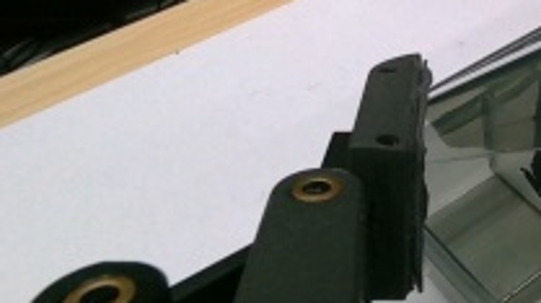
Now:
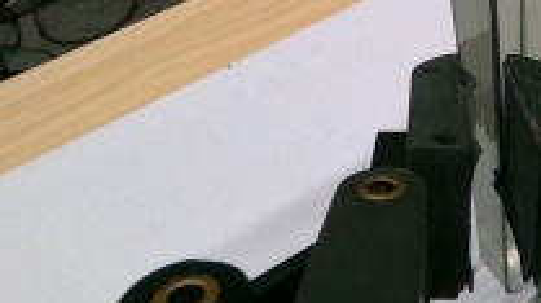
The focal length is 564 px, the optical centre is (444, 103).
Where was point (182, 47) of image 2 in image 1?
[145, 49]
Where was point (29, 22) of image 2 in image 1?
hidden
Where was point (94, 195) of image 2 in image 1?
[51, 151]
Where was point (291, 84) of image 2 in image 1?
[228, 63]
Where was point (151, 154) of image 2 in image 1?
[103, 119]
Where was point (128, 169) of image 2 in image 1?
[82, 131]
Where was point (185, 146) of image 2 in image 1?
[132, 112]
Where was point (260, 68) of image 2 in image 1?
[204, 53]
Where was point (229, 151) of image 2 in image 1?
[169, 113]
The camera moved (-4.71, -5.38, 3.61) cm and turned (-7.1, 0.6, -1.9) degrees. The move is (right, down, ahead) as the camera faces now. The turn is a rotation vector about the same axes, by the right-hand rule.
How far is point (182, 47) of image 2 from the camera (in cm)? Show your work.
In image 1: (145, 49)
Lens distortion: small
Corrected for the turn = (145, 49) rotated by (7.1, -0.6, 1.9) degrees = (134, -34)
Shift in y = -34 - 47 = -81 px
Pixels from centre = -34 - 103 = -137 px
Depth = (focal length * move down - pixels from centre * move ahead) / shift = (564 * (-5.38) - (-137) * 3.61) / (-81) = (-3034.32 - (-494.57)) / (-81) = -2539.75 / (-81) = 31.4 cm
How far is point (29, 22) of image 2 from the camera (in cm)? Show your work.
In image 1: hidden, so can't triangulate
Estimated depth ≈ 137.7 cm
